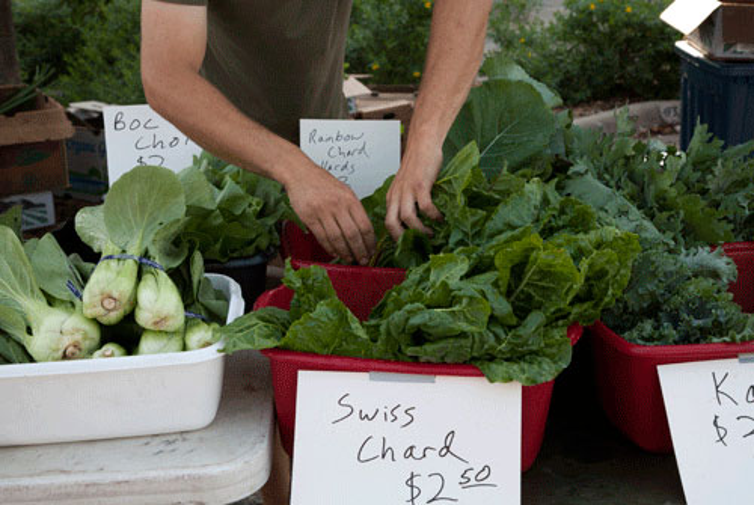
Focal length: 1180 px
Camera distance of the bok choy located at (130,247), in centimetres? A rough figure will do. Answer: 149 cm
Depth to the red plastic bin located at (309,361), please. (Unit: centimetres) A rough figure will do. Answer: 136 cm
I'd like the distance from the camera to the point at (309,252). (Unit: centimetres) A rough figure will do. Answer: 176 cm
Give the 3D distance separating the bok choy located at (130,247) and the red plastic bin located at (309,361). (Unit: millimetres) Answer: 297 mm
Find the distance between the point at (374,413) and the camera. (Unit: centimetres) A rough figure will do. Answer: 137 cm
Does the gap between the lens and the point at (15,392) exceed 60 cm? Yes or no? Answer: yes
